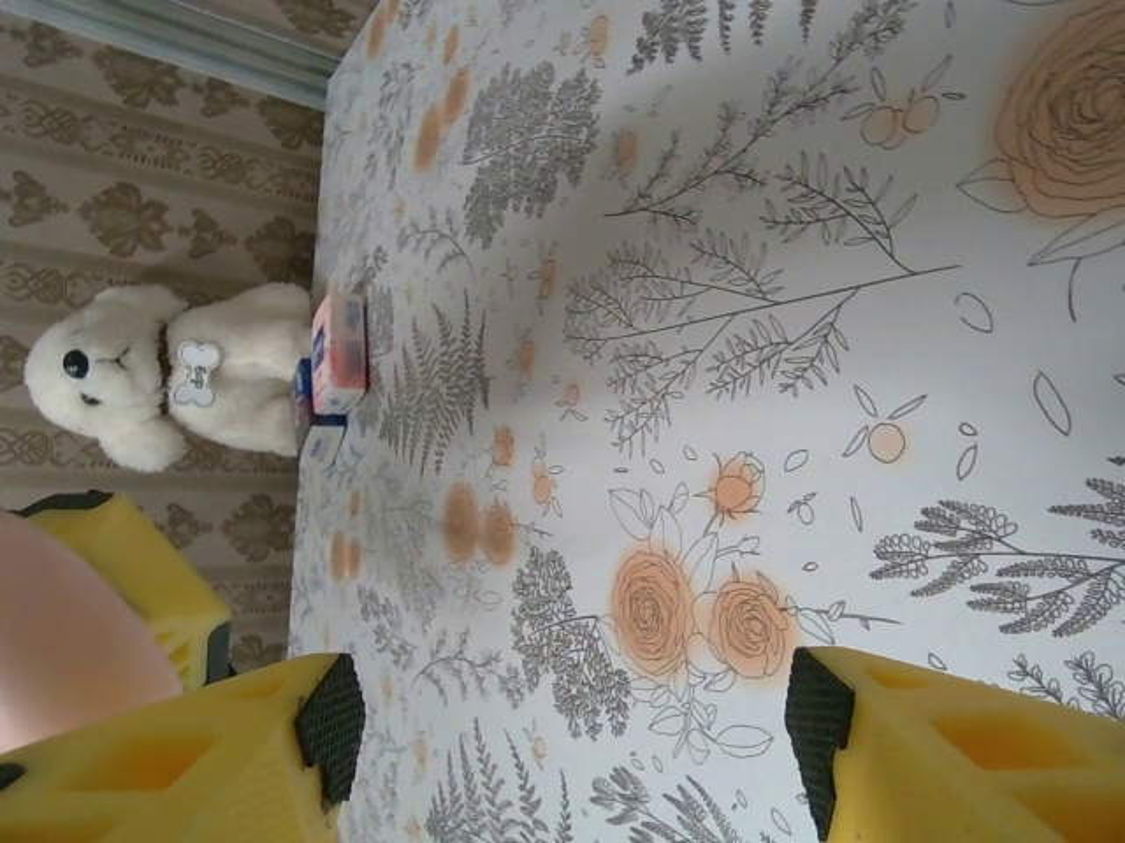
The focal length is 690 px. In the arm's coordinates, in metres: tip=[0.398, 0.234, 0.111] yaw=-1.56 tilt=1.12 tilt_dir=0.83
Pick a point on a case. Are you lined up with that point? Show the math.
Case: pixel (60, 641)
Where the gripper would land if lowered straight down: (949, 637)
Error right in the image ≈ -0.028 m
Error up in the image ≈ 0.006 m
Image right, in the arm's axes = (cos(yaw), sin(yaw)) = (cos(-1.56), sin(-1.56)) = (0.011, -1.000)
Image up, in the arm's axes = (-sin(yaw), cos(yaw)) = (1.000, 0.011)
Move = error right × image right + error up × image up = -0.028 × (0.011, -1.000) + 0.006 × (1.000, 0.011) = (0.006, 0.028) m
Goal = tip + move = (0.398, 0.234) + (0.006, 0.028) = (0.404, 0.262) m
Distance to move = √(0.006² + 0.028²) = 0.029 m
Lined up (within 0.02 m)? 0.029 ≥ 0.02, so no
